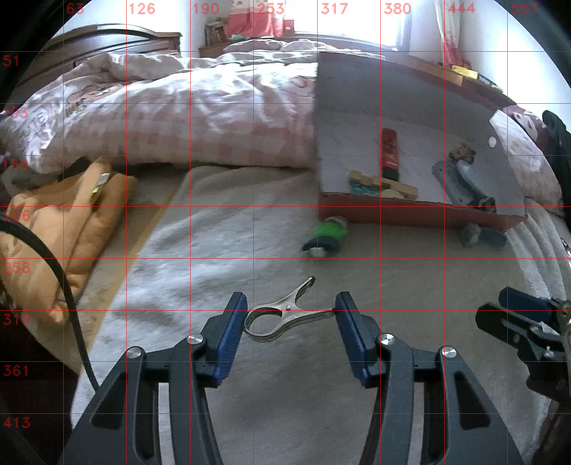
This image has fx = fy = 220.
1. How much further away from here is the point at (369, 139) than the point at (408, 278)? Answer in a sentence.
The camera's distance to the point at (369, 139) is greater than its distance to the point at (408, 278) by 7.6 cm.
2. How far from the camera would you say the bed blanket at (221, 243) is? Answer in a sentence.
In camera coordinates, the bed blanket at (221, 243) has a depth of 18.6 cm.
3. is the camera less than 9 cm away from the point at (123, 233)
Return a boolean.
false
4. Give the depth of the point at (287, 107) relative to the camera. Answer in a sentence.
The camera sees the point at (287, 107) at a depth of 24.0 cm.
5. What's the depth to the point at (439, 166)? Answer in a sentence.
The point at (439, 166) sits 21.5 cm from the camera.
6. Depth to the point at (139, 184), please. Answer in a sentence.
The point at (139, 184) is at a depth of 27.0 cm.
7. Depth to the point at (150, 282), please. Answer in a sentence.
The point at (150, 282) sits 15.7 cm from the camera.
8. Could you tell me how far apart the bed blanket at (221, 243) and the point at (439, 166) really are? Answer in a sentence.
A straight line from the bed blanket at (221, 243) to the point at (439, 166) would be 26.6 cm long.
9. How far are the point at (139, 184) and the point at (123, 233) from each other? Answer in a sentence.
Taking depth into account, the point at (139, 184) and the point at (123, 233) are 10.1 cm apart.
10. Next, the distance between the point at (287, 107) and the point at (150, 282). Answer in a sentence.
From the point at (287, 107) to the point at (150, 282) it is 24.9 cm.
